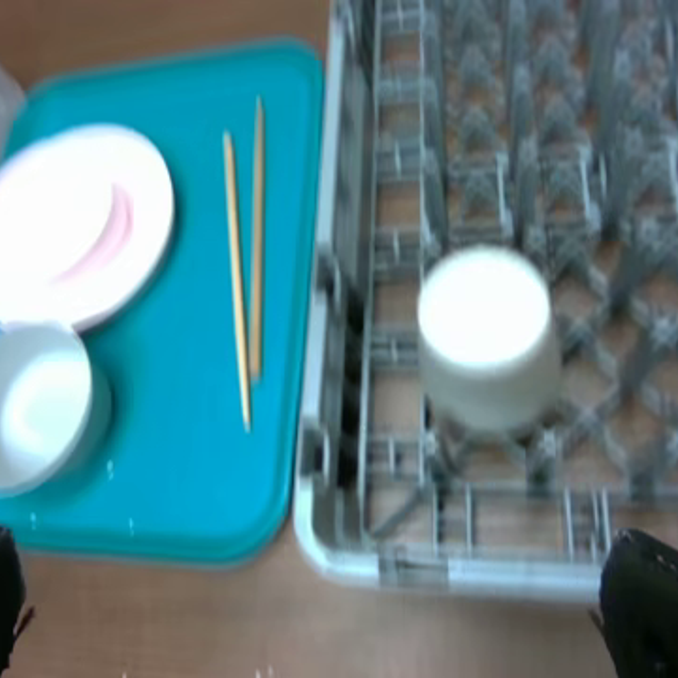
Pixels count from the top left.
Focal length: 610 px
<question>which object is farther from the fingertips, the white bowl @ (23, 417) or the white cup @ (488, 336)? just the name please.</question>
<answer>The white bowl</answer>
<question>To move the grey rack @ (667, 142) onto the spot where the white cup @ (488, 336) is, which way and how far in camera left/right, up/down and forward/back?</question>
<answer>151 millimetres to the left, 122 millimetres down, 127 millimetres back</answer>
